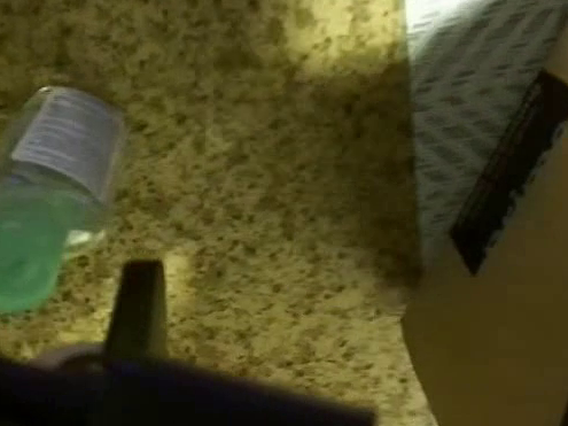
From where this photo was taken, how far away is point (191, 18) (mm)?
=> 291 mm
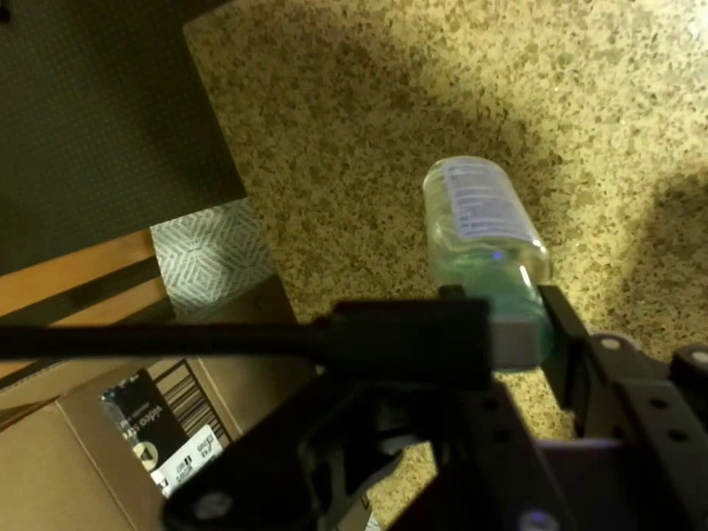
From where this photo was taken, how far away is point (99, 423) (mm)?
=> 503 mm
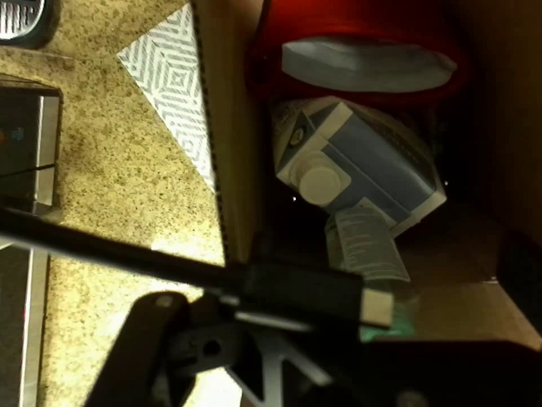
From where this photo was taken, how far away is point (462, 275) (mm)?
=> 218 mm
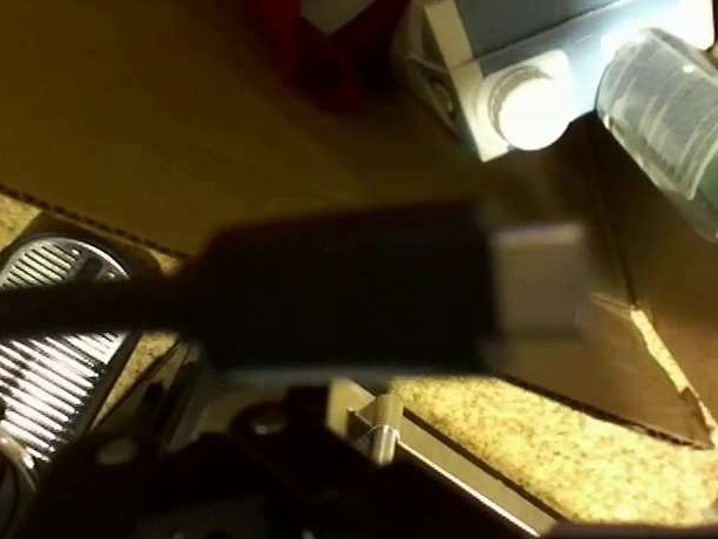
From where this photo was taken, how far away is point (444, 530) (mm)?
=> 88 mm
